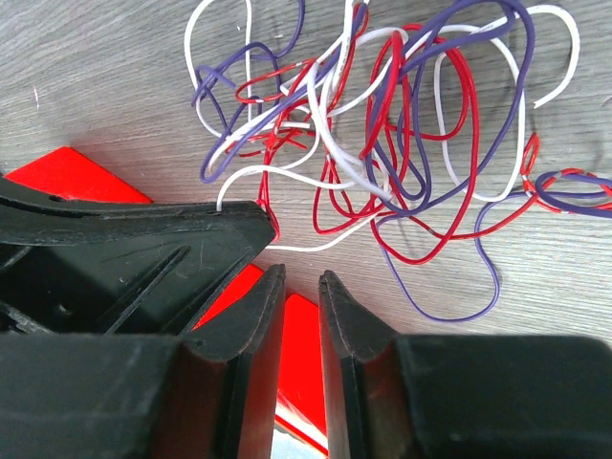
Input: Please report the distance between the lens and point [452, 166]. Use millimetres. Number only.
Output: 158
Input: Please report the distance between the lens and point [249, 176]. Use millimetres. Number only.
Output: 229
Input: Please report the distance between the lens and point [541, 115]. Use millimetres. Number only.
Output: 129
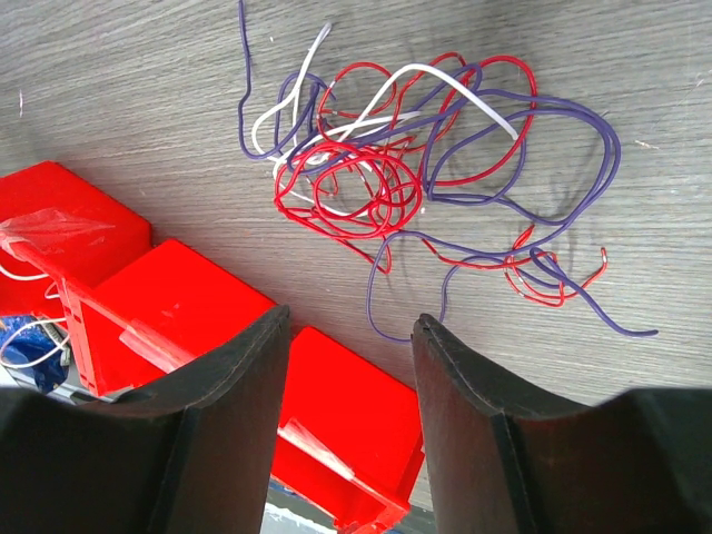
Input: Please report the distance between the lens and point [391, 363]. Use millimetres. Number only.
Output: 292
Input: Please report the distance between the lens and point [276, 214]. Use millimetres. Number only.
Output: 263
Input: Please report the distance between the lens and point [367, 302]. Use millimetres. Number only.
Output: 267
